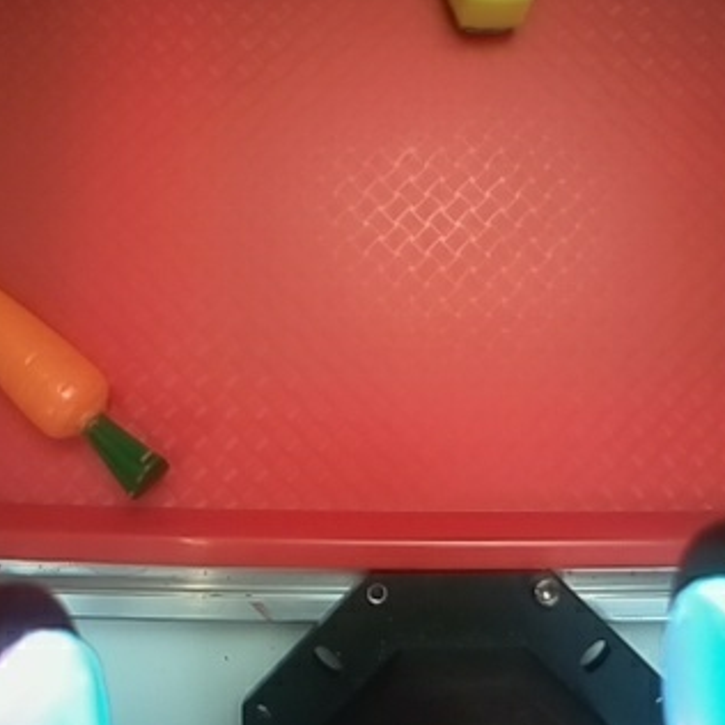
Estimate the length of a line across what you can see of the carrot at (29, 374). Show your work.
Actual span ≈ 2.8 cm
Opposite edges: (7, 397), (64, 340)
Span in pixels = √((64 − 7)² + (397 − 340)²) = 81 px
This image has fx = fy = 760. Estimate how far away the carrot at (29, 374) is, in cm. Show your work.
Depth = focal length × actual span / span in pixels = 760 × 2.8 / 81 = 26.3 cm
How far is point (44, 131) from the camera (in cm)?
29.1
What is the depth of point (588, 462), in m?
0.282
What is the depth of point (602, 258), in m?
0.289
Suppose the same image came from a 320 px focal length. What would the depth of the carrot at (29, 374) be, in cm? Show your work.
Depth = focal length × actual span / span in pixels = 320 × 2.8 / 81 = 11.1 cm
